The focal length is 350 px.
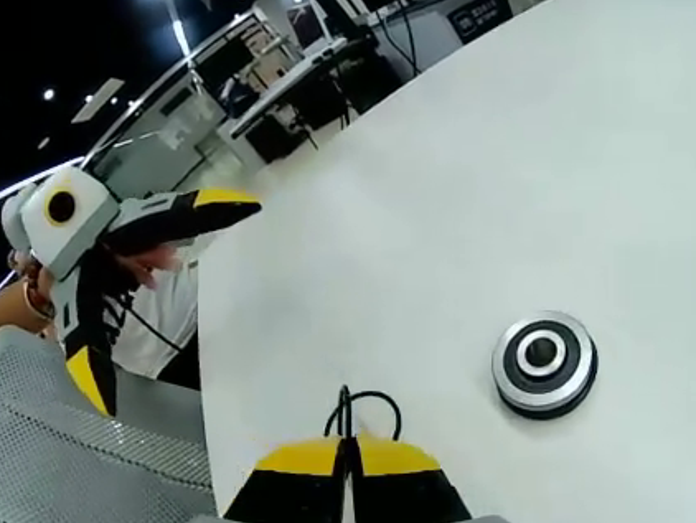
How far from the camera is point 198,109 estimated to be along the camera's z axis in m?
4.630

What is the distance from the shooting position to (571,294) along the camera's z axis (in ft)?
0.466

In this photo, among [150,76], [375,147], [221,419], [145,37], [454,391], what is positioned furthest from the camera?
[150,76]

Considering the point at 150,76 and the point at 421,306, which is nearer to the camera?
the point at 421,306

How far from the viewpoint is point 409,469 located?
8.1 centimetres

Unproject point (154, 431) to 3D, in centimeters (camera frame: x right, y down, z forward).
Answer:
(-14.5, 12.7, 21.1)

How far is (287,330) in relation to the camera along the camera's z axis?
0.820 feet

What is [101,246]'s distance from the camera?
0.227 meters

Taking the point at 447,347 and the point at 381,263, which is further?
the point at 381,263

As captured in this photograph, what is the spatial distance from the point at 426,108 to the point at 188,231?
1.059 feet

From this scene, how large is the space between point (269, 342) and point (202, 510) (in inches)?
5.46

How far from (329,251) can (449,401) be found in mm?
177

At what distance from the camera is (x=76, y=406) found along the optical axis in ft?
0.589

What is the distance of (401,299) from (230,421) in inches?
5.68

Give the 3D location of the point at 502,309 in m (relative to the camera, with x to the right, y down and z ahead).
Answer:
(0.077, 0.023, 0.162)

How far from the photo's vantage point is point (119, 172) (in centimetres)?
455.9

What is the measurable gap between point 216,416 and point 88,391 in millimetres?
106

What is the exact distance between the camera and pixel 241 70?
302.5 cm

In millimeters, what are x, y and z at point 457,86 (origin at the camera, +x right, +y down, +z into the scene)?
(144, -229, 402)

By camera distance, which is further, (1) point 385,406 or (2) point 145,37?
(2) point 145,37

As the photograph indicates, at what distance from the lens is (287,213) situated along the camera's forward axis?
0.407 meters

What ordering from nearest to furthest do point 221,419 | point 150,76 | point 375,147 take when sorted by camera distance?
point 221,419 < point 375,147 < point 150,76

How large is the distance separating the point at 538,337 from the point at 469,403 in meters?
0.044
